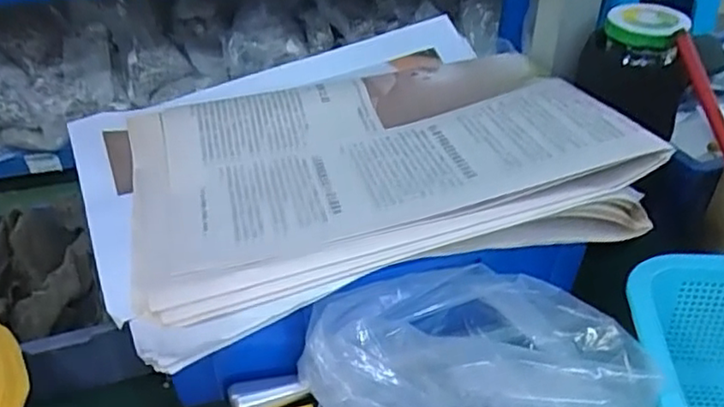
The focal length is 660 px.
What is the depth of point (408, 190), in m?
0.39
